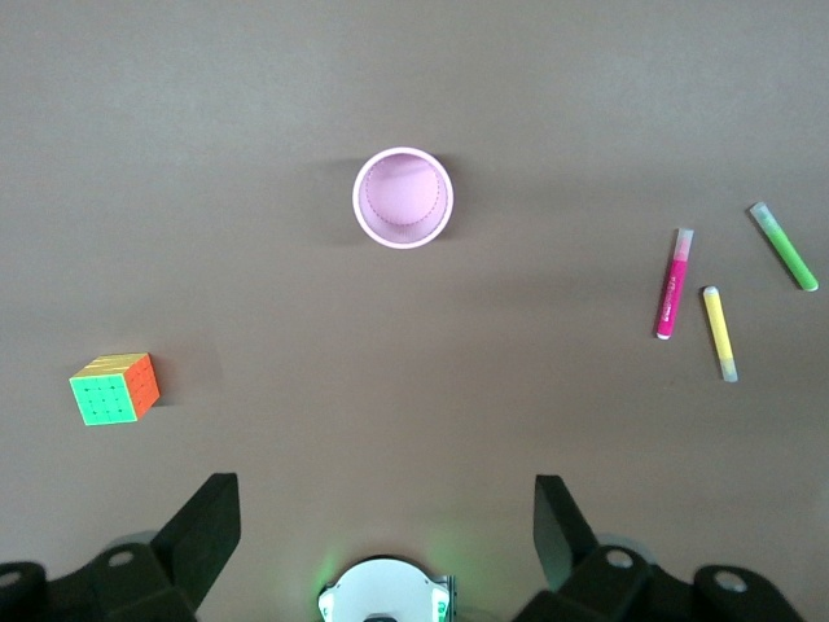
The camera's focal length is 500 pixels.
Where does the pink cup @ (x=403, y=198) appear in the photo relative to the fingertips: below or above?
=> The pink cup @ (x=403, y=198) appears above the fingertips in the photo.
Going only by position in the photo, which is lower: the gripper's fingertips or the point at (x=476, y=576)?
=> In the photo, the point at (x=476, y=576) appears lower than the gripper's fingertips.
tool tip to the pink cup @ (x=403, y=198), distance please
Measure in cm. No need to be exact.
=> That's about 42 cm.
